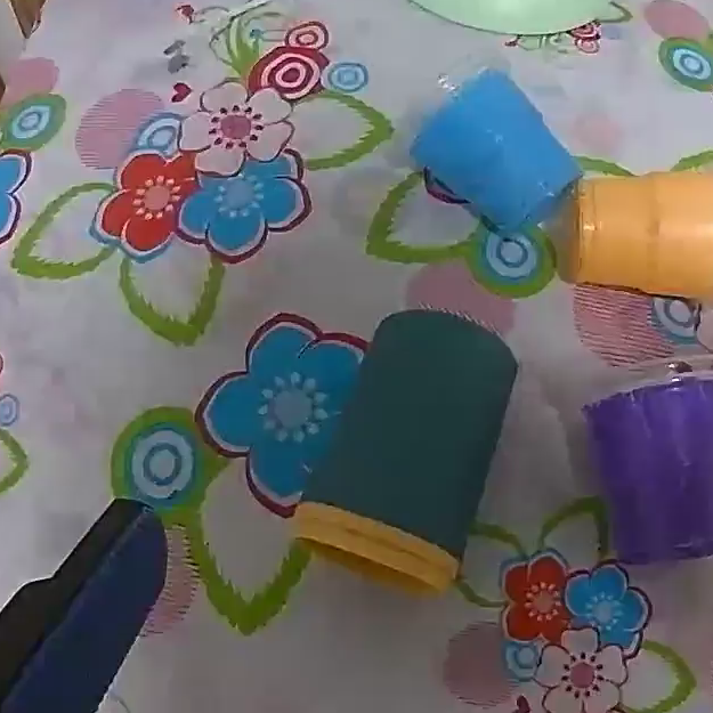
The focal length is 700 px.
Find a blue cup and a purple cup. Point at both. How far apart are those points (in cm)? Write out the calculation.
Blue cup: pixel (487, 145), depth ≈ 34.0 cm
Purple cup: pixel (664, 423), depth ≈ 26.6 cm
Offset across the image ≈ 14.2 cm
Depth offset = 34.0 − 26.6 = 7.4 cm
Distance = √(offset across the image² + depth offset²) = √(14.2² + 7.4²) = 16.0 cm
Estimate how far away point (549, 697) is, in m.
0.267
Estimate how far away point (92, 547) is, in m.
0.090
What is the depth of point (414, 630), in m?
0.277
